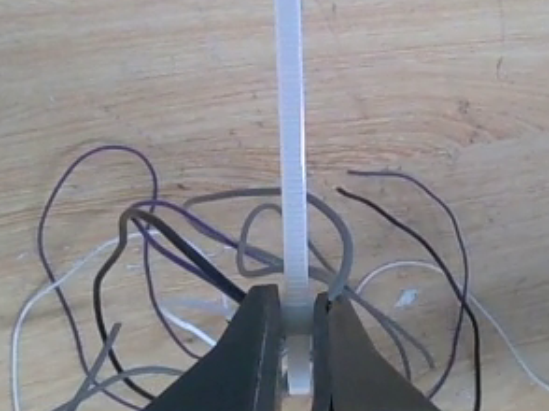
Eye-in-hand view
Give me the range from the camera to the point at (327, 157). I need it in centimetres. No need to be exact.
43 centimetres.
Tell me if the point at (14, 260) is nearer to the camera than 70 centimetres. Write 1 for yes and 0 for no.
1
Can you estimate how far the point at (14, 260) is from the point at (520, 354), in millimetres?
289 millimetres.
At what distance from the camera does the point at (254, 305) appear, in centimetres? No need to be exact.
13 centimetres.
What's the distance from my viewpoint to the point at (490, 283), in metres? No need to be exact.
0.43 metres.
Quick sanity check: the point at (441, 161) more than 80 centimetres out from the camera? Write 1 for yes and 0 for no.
0
